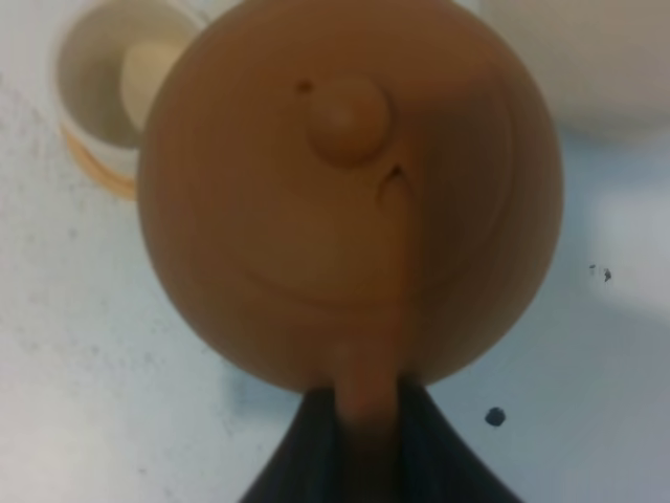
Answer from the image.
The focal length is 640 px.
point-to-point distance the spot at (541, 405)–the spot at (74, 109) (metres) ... 0.199
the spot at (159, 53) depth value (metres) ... 0.228
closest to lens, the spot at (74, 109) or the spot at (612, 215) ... spot at (74, 109)
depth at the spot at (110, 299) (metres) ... 0.230
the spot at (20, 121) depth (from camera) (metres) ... 0.231
